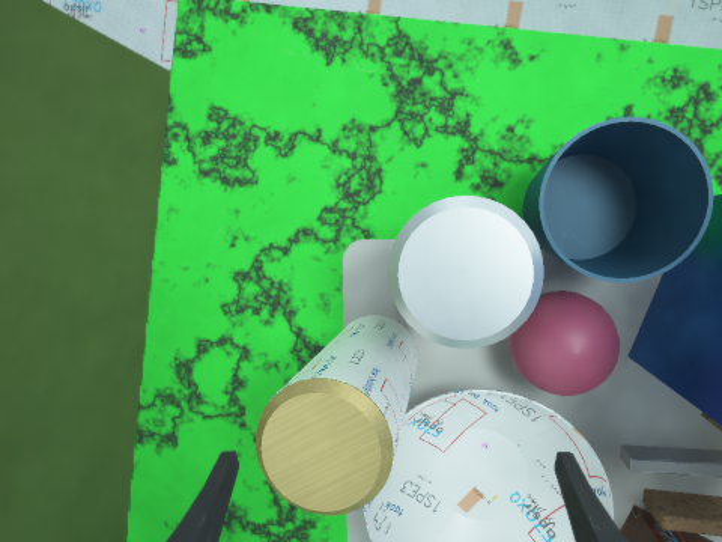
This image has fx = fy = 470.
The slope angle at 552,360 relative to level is 23 deg.
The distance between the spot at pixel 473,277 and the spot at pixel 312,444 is 8.4 cm.
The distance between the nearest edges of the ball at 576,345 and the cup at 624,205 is 1.4 cm.
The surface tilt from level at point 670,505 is 90 deg.
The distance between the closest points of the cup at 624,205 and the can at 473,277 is 1.2 cm.
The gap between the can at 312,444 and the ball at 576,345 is 5.4 cm.
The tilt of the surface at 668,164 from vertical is 3 deg.
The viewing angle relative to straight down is 12 deg.
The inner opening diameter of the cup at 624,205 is 6.7 cm.
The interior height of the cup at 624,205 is 6.9 cm.
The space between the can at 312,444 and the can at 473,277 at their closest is 3.0 cm.
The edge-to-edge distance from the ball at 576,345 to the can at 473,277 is 1.9 cm.
